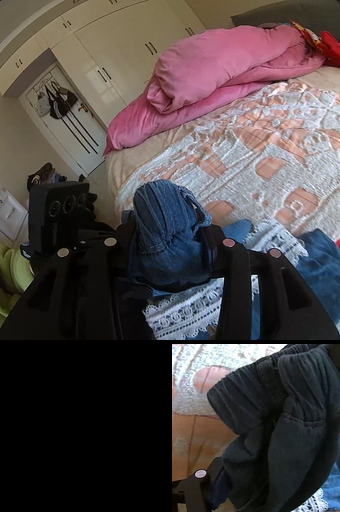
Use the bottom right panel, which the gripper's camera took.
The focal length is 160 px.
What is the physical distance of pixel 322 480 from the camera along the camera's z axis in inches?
3.59

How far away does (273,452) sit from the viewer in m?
0.087

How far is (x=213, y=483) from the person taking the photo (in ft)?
0.262

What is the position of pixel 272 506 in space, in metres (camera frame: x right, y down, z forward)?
(0.009, 0.056, 0.101)

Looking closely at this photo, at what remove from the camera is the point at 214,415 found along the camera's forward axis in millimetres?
178

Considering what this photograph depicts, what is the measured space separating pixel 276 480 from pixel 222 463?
0.035 m

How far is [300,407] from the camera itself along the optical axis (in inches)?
3.15

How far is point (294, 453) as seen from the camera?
84mm

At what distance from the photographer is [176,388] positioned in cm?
16.8

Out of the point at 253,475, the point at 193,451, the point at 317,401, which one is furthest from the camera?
the point at 193,451

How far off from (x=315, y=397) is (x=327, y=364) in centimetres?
2.0

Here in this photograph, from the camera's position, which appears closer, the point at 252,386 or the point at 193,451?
the point at 252,386

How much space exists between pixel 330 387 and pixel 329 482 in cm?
16.9

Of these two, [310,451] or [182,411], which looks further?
[182,411]

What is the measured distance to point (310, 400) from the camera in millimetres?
78

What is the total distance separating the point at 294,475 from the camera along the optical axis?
8.8 cm

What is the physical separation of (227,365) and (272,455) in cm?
17.0

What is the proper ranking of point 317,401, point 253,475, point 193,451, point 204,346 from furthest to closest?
point 204,346 > point 193,451 > point 253,475 > point 317,401

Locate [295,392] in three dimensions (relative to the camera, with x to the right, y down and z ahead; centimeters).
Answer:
(2.1, -1.9, 7.9)

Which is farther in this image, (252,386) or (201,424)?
(201,424)

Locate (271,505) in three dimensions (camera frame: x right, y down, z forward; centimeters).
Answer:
(0.8, 5.5, 10.0)

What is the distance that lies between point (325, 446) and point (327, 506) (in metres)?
0.133

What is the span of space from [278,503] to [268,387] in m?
0.077
